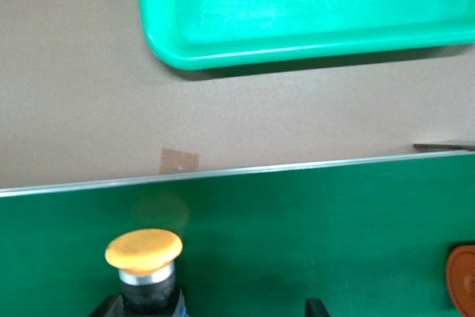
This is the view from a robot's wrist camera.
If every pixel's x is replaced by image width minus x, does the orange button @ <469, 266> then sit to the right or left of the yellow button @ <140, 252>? left
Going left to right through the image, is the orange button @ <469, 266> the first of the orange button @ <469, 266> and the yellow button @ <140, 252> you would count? no
